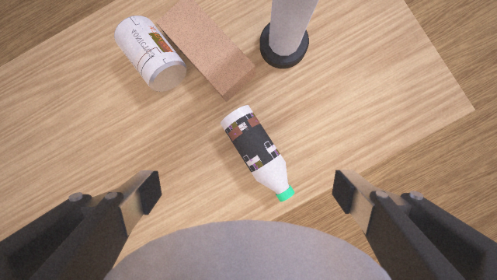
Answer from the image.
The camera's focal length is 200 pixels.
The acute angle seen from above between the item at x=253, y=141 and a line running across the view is 57°.
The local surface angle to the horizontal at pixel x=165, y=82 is 90°.
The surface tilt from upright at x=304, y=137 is 90°.
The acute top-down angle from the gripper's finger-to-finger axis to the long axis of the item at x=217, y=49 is 48°.
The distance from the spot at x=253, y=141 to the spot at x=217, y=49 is 0.169 m.
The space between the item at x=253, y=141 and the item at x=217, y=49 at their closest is 0.036 m.
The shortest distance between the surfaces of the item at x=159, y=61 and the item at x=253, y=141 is 0.118 m.
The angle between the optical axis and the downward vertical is 4°.
